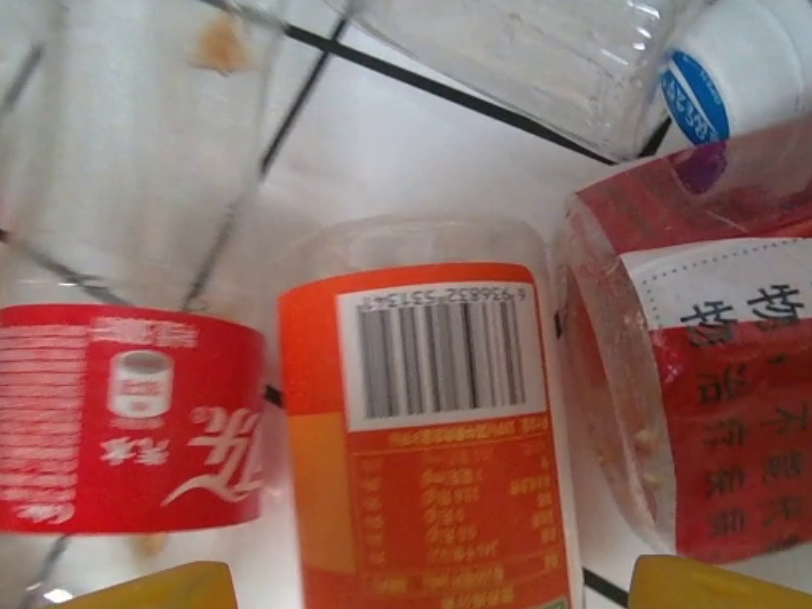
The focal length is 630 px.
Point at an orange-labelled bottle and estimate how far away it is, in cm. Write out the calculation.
Location: (426, 499)
Edge pixels: (295, 494), (566, 468)
Apparent size = √((566 - 295)² + (494 - 468)²) = 272 px
Real size ≈ 5.0 cm
Distance from the camera = focal length × real size / apparent size = 630 × 5.0 / 272 = 11.6 cm
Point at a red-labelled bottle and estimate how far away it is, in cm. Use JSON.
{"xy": [122, 425], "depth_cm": 12.5}
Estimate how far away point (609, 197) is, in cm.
11.1
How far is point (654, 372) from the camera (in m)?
0.092
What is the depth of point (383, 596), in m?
0.107
